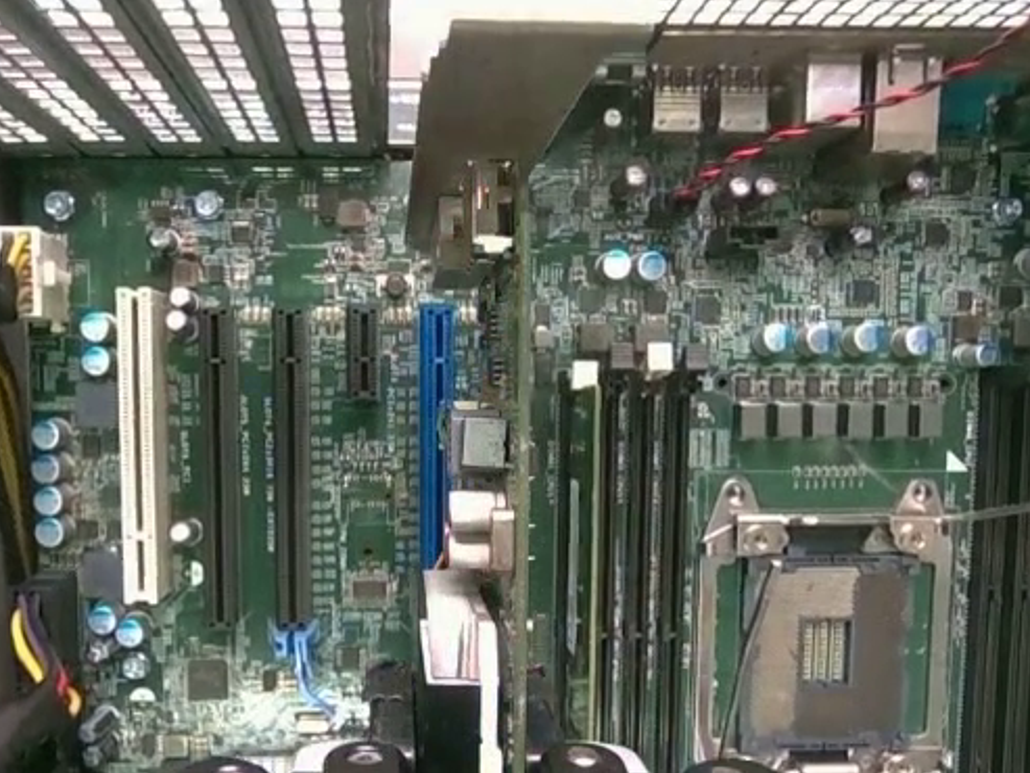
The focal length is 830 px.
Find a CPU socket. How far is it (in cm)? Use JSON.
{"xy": [830, 642], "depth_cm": 24.2}
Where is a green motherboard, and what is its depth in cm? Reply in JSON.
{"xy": [310, 258], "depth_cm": 23.2}
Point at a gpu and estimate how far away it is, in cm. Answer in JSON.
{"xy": [460, 663], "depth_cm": 12.1}
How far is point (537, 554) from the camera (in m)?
0.238
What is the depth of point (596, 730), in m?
0.239
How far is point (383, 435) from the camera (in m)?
0.235
